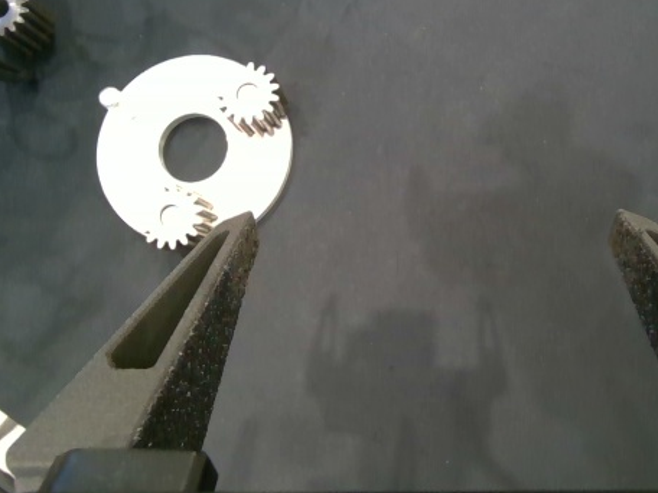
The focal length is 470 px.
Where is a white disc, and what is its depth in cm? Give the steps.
Pixel: (173, 94)
Opposite edges: (97, 153), (289, 129)
Span in pixels = sqrt((289 - 97)**2 + (153 - 129)**2) = 193 px
Physical span ~ 13.8 cm
Depth = focal length * physical span / span in pixels = 470 * 13.8 / 193 = 33.6 cm
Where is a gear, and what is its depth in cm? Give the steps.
Pixel: (186, 218)
Opposite edges: (170, 248), (195, 193)
Span in pixels = sqrt((195 - 170)**2 + (248 - 193)**2) = 60 px
Physical span ~ 4.1 cm
Depth = focal length * physical span / span in pixels = 470 * 4.1 / 60 = 32.1 cm
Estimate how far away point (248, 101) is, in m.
0.313
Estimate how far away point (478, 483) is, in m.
0.304
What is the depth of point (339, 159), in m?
0.332
